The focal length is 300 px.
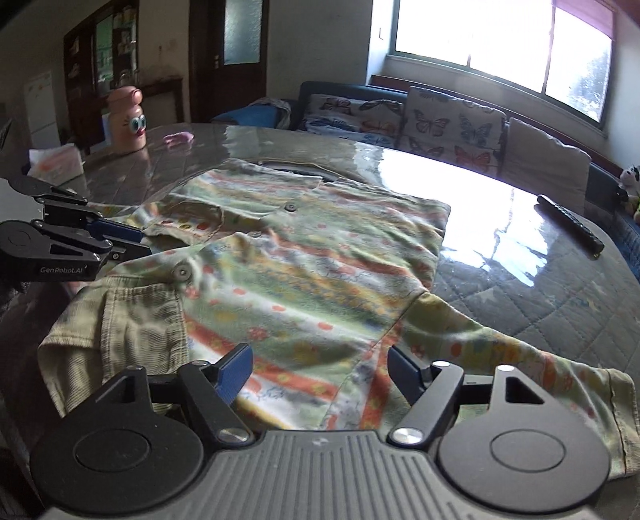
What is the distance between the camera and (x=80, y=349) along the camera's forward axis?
0.147 meters

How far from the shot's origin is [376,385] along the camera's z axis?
16.3 centimetres

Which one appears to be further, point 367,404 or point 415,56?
point 415,56

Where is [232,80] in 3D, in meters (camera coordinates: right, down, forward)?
(-0.792, -1.789, 2.184)

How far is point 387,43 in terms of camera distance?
1.867 metres

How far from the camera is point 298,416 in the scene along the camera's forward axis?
5.48 inches

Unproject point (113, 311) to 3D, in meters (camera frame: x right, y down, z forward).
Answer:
(-0.145, 0.024, 0.172)

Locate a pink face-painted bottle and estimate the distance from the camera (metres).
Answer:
[128, 116], 0.462 metres

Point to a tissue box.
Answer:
(56, 160)

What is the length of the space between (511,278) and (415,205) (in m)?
0.151

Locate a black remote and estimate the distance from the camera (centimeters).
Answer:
(570, 226), 37.8 centimeters

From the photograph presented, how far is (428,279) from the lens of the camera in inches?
9.47

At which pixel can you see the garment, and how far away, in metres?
(304, 256), 0.263 metres

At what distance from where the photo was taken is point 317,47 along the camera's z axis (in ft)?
5.331

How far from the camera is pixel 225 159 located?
0.453 metres

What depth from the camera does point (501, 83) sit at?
170.3cm

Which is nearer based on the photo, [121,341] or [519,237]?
[121,341]

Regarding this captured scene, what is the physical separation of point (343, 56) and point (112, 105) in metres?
1.757

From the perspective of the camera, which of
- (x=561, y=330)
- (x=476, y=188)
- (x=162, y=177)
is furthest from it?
(x=476, y=188)

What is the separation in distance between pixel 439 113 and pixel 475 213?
144.8 cm

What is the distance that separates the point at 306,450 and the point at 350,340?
0.134 metres
